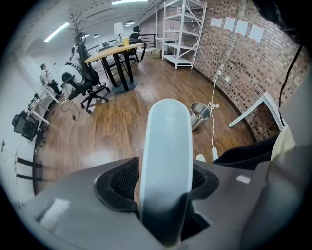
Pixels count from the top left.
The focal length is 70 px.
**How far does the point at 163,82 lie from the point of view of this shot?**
4.7 feet

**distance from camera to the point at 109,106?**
3.6 feet

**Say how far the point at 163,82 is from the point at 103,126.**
4.5 feet

